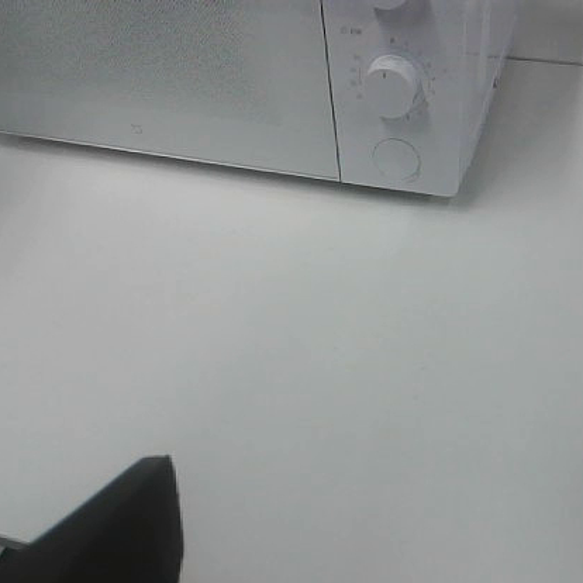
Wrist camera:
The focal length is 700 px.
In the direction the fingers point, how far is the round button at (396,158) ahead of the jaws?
42.3 centimeters
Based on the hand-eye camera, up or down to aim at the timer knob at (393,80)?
up
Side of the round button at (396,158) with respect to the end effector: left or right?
right
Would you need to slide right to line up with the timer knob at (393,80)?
yep
